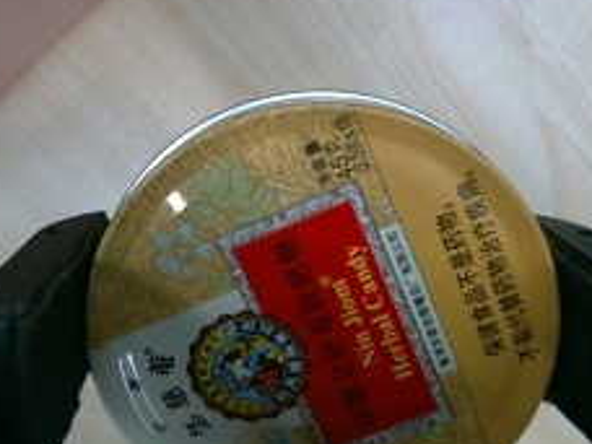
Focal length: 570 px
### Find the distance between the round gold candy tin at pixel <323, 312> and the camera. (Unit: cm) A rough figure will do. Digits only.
7

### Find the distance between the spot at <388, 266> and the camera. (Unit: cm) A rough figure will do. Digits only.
7

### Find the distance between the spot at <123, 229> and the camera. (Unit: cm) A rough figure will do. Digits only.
7

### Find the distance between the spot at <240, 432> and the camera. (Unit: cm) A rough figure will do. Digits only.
8

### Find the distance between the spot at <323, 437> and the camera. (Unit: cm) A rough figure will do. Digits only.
8

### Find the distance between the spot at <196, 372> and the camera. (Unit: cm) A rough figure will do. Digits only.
7

